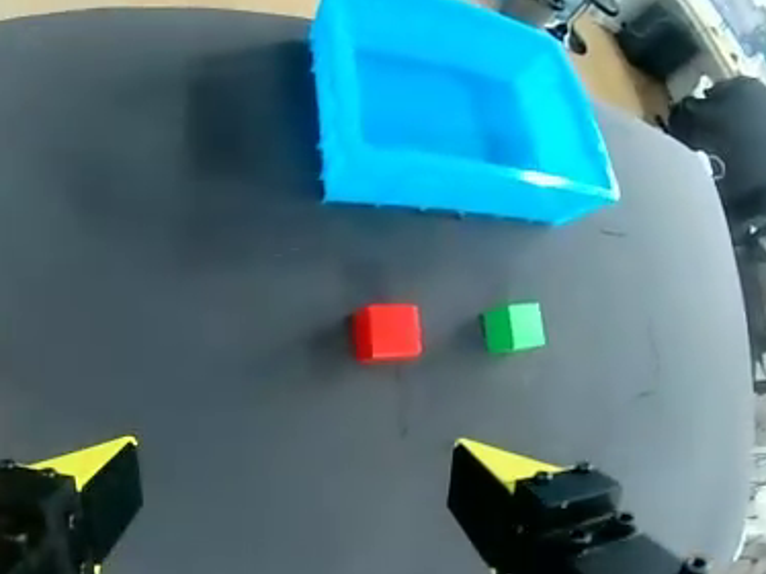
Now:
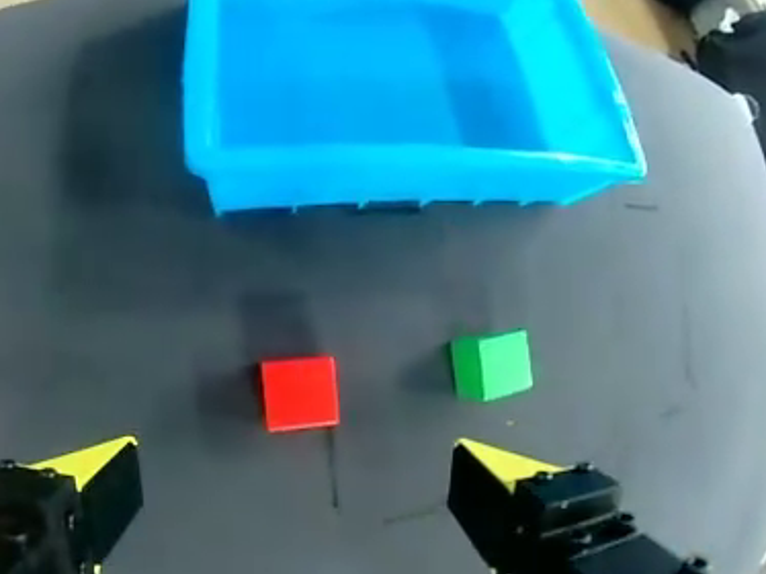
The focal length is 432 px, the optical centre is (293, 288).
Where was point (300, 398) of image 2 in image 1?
[392, 335]
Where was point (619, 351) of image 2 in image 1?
[600, 337]
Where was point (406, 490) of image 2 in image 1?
[457, 424]
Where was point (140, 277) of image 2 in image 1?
[262, 241]
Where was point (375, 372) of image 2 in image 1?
[434, 328]
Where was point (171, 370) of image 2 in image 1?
[285, 315]
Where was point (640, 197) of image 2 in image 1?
[613, 225]
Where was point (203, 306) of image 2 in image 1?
[312, 268]
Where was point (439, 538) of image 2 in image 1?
hidden
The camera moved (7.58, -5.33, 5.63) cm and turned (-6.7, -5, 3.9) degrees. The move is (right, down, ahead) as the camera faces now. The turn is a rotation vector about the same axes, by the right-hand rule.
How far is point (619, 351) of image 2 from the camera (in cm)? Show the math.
In image 1: (600, 337)
Lens distortion: too large to triangulate
Depth by eye ≈ 22.5 cm
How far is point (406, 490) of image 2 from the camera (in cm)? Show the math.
In image 1: (457, 424)
Lens distortion: too large to triangulate
Depth by eye ≈ 19.9 cm
